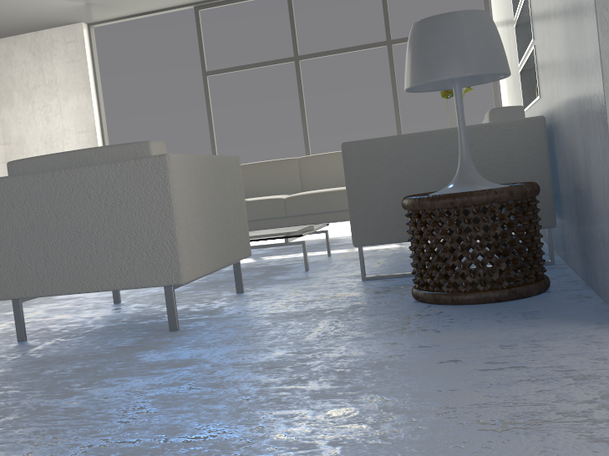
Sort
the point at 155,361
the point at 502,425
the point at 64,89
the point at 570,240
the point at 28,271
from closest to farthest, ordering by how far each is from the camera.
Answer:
the point at 502,425 → the point at 155,361 → the point at 28,271 → the point at 570,240 → the point at 64,89

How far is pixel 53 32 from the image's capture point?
8.07 meters

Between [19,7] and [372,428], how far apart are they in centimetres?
697

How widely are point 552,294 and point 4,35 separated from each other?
7451 millimetres

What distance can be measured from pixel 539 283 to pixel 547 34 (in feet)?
3.23

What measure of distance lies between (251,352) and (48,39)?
7077mm

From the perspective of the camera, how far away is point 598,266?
2.22 metres

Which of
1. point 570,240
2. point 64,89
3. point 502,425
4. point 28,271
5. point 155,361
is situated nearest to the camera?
point 502,425

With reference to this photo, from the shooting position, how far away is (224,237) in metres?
2.88

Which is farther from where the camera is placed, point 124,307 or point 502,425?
point 124,307

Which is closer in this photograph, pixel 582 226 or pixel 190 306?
pixel 582 226

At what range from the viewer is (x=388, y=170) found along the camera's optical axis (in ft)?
10.0

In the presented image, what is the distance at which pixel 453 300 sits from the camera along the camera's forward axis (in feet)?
7.79

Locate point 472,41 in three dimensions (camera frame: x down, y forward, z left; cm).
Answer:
(-59, 236, -53)

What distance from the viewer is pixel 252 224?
5296 millimetres

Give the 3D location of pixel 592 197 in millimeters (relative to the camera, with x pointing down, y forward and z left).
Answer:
(-88, 2179, -825)

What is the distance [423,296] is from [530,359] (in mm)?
824

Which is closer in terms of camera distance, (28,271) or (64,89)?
(28,271)

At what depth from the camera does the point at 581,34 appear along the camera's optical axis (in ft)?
6.73

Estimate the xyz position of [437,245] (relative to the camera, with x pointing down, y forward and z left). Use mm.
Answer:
(57, 2403, -424)

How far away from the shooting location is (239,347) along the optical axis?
2.11 metres

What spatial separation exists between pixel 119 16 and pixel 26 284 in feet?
19.8

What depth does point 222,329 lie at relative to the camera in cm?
241
